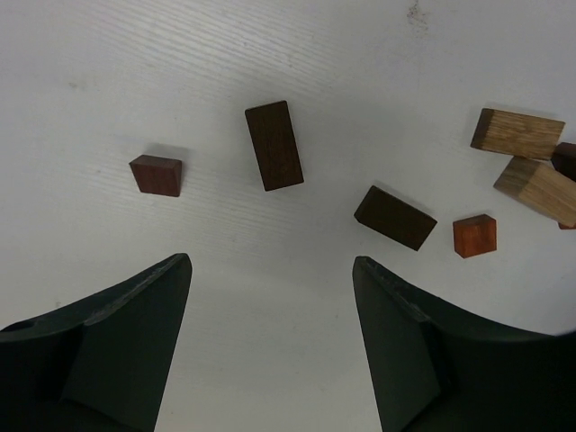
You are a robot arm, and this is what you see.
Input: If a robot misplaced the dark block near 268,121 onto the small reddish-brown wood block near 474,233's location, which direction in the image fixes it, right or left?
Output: left
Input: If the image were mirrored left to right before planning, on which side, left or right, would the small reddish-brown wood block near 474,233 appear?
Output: left
